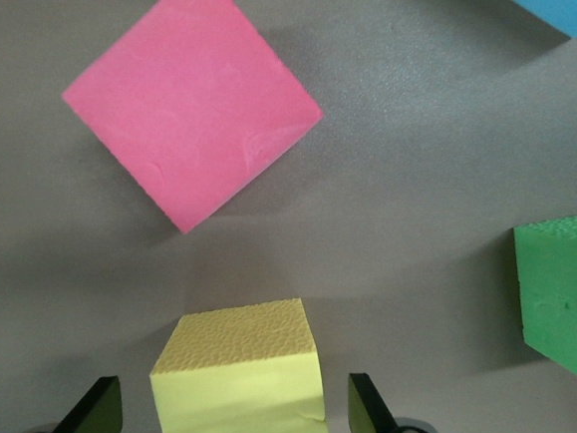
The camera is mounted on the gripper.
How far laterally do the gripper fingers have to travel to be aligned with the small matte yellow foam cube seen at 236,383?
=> right: 2 millimeters
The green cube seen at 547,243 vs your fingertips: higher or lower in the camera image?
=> higher
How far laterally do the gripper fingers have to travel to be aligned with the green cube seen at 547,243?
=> right: 134 millimeters
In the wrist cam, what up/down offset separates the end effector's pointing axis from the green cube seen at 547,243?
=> up: 58 millimeters
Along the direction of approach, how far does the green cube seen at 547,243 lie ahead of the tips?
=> 5 millimeters
